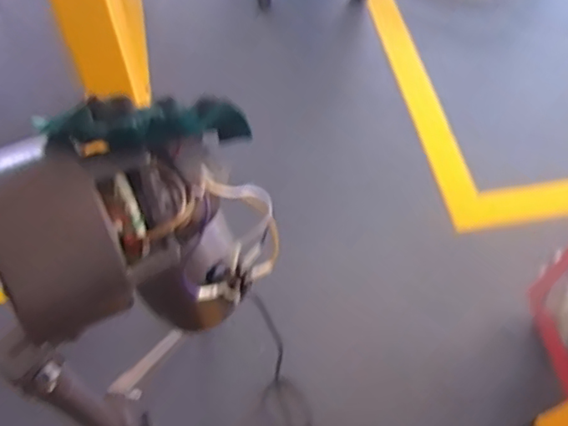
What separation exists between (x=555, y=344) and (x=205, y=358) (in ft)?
2.70

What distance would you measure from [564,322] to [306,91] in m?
1.36

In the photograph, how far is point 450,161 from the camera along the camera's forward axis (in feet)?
6.01

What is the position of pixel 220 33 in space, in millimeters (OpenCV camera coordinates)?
(-254, -711, 2262)

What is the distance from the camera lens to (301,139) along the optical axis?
7.972ft

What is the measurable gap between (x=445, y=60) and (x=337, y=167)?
68.3cm

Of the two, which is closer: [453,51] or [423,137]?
[423,137]

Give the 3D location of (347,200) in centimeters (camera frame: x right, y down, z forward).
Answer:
(26.6, -5.1, 240.8)

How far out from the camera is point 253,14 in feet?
7.28

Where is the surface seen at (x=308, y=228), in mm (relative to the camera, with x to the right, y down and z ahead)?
(106, 67, 2479)

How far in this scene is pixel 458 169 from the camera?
72.35 inches

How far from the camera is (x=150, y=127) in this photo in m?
0.40

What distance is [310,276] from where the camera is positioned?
2.51 metres

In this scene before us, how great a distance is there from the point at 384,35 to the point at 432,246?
82.8 cm

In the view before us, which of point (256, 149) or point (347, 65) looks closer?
point (347, 65)

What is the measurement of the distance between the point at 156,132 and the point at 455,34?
226.3 centimetres

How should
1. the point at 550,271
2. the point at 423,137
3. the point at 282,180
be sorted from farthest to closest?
the point at 282,180 → the point at 423,137 → the point at 550,271

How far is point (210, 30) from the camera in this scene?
2.28 m

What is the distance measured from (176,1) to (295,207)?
3.252 feet

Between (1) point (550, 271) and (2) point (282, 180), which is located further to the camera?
(2) point (282, 180)

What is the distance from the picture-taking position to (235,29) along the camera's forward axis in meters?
2.24

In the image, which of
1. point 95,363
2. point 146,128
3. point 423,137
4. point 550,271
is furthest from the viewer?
point 423,137

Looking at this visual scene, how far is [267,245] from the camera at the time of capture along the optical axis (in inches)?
20.62
